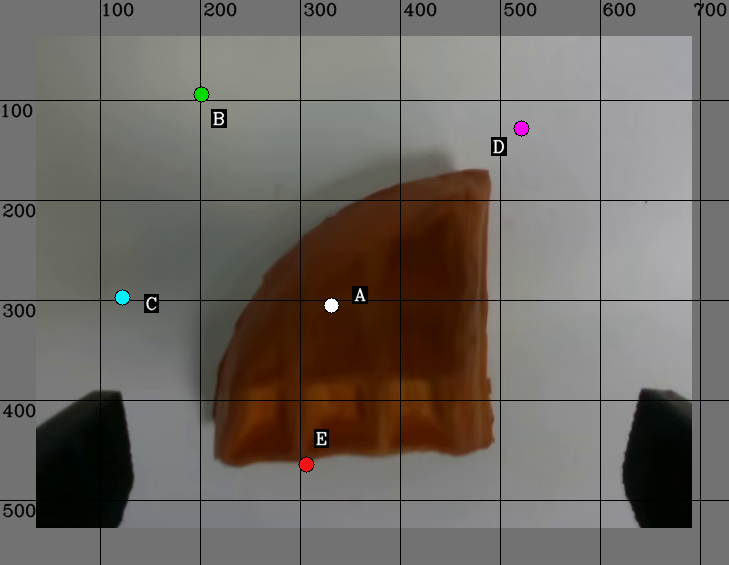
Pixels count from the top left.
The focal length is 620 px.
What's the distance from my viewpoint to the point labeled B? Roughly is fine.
Roughly 181 mm from the viewpoint.
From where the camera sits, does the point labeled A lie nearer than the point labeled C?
yes
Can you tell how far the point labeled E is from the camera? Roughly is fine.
207 mm or so.
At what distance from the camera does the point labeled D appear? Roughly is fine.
180 mm.
